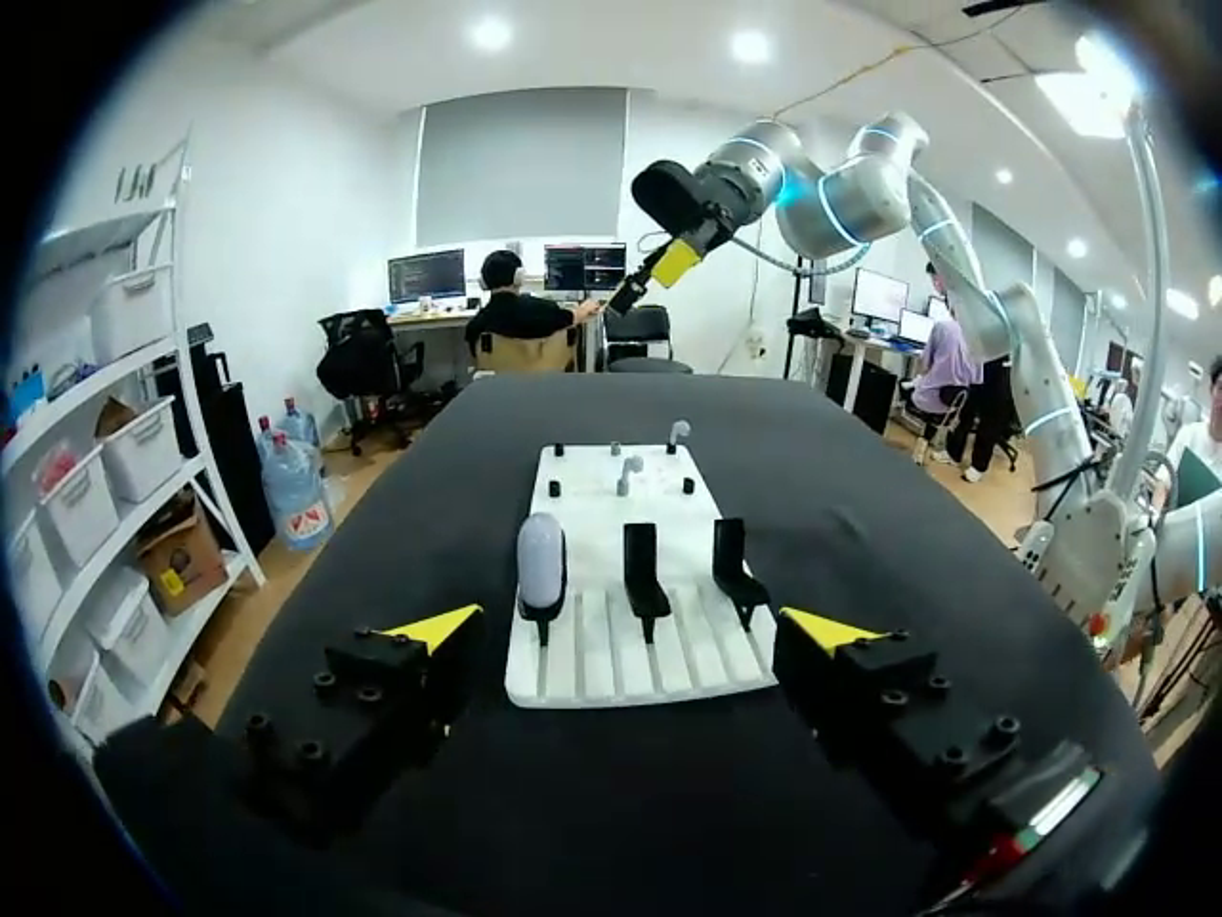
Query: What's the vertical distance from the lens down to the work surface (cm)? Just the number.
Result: 19.4
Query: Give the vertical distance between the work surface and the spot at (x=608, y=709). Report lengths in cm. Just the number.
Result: 0.0
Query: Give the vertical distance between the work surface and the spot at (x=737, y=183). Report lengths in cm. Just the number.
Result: 31.0
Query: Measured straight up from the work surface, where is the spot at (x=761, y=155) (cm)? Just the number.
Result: 36.1
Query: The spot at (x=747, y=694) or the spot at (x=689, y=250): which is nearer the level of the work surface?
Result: spot at (x=747, y=694)
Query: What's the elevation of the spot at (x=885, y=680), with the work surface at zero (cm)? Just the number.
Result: 13.9
